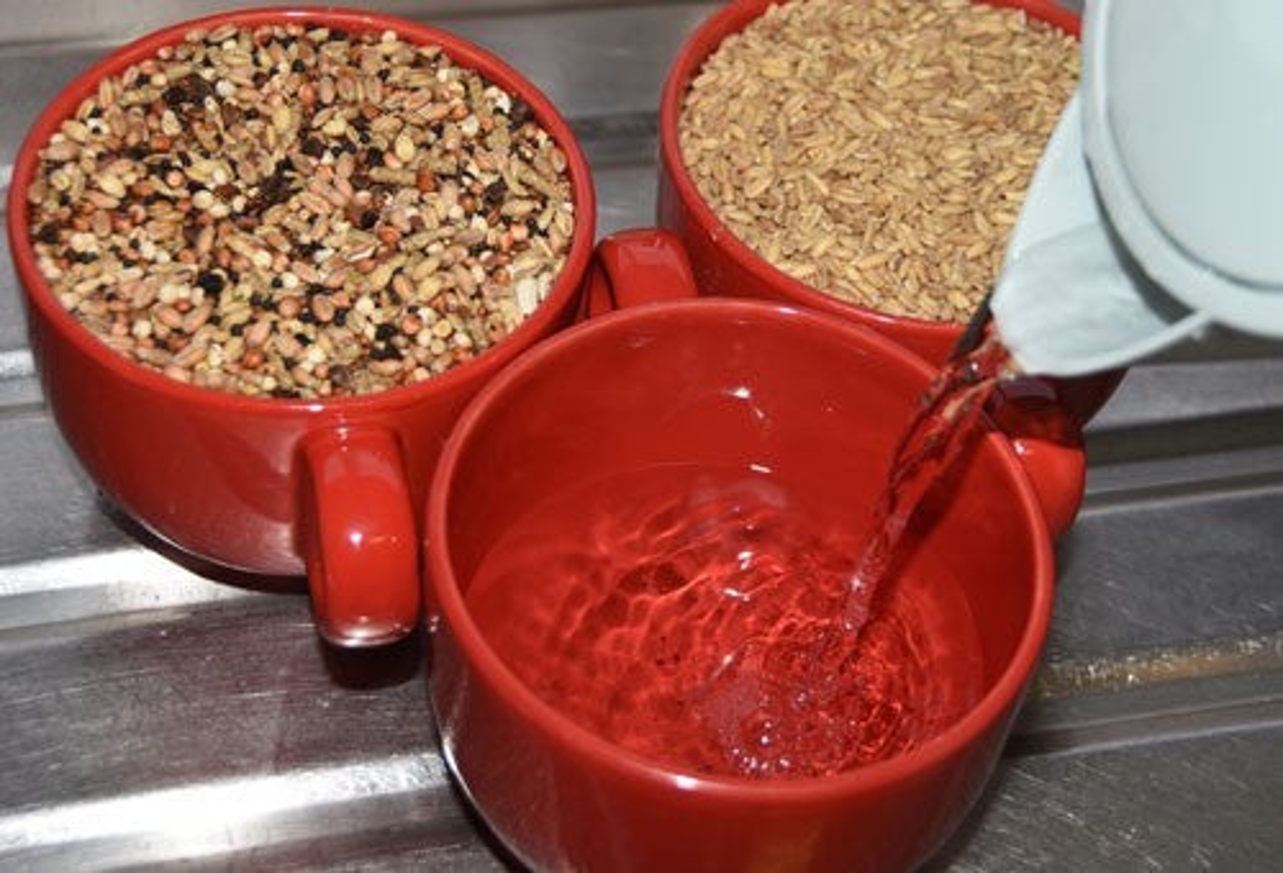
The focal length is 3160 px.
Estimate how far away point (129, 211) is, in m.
0.635
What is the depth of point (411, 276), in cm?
63.0
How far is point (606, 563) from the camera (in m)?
0.628
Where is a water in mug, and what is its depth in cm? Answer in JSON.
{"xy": [740, 609], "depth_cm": 63.1}
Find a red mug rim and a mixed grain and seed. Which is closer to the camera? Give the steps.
Red mug rim: pixel (658, 771), depth ~ 52.4 cm
Mixed grain and seed: pixel (301, 209), depth ~ 63.7 cm
Depths: 52.4 < 63.7
Answer: red mug rim
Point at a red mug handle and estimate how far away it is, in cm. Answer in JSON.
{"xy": [360, 537], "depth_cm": 56.5}
